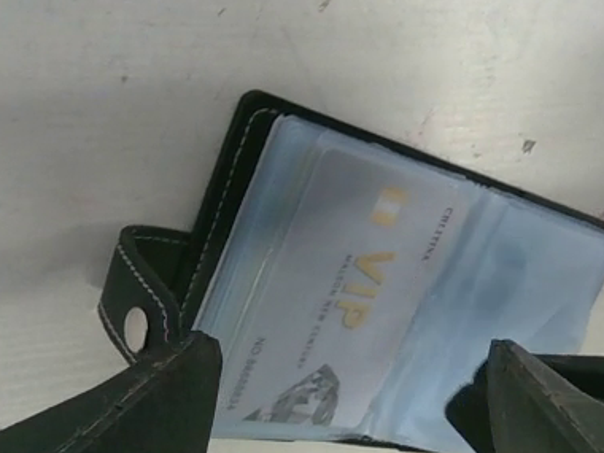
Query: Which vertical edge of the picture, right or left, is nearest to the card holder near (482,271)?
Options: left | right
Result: right
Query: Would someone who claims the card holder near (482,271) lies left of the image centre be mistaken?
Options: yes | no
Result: yes
